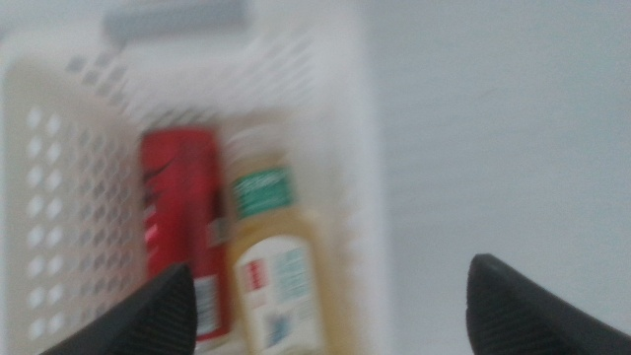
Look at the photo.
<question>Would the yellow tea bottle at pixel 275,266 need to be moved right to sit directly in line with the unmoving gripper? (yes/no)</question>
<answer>Yes</answer>
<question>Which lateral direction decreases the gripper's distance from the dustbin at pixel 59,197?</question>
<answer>left</answer>
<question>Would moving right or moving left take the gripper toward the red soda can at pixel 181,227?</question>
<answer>left</answer>
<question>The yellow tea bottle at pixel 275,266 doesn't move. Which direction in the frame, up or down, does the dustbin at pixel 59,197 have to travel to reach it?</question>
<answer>down</answer>
